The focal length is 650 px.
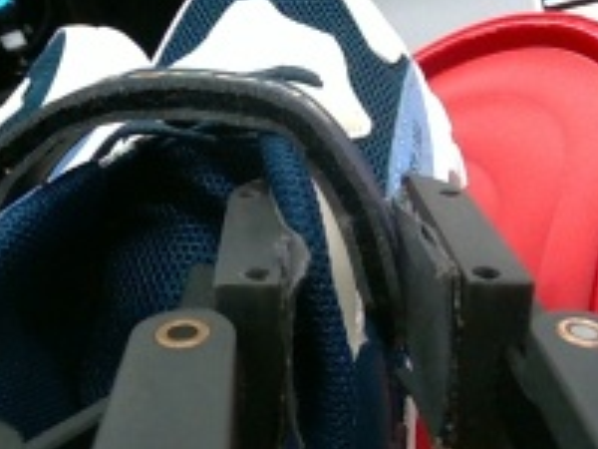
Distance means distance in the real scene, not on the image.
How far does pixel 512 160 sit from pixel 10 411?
19.1 centimetres

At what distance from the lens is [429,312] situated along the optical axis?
0.09 m

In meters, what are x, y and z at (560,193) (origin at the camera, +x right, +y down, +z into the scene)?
(0.089, -0.011, 0.222)

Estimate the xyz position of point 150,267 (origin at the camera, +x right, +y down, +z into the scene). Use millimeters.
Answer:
(-29, 8, 127)

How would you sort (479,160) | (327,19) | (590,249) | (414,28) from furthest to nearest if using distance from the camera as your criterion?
1. (414,28)
2. (479,160)
3. (590,249)
4. (327,19)

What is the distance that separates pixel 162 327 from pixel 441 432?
0.120 feet

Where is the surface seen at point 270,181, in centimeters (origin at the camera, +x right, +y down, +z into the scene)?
(-0.4, -0.7, 10.2)

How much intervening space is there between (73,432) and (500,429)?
0.05 m

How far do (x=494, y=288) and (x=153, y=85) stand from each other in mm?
55

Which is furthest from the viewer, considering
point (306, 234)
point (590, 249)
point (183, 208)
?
point (590, 249)

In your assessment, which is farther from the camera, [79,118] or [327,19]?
[327,19]

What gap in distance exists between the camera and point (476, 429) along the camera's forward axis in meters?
0.08

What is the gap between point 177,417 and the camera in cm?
5.9

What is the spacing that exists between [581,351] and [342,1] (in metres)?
0.11

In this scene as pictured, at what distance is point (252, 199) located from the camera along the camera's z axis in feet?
0.32

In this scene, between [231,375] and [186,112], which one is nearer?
[231,375]

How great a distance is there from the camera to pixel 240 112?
95 millimetres

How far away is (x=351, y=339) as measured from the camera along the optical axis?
0.09m

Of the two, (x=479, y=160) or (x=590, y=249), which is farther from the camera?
(x=479, y=160)

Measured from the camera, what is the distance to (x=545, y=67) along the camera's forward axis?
0.817 feet

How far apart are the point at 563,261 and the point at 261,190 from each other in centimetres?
14.1

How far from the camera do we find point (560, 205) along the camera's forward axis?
220 millimetres

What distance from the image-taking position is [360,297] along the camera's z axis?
0.10 metres
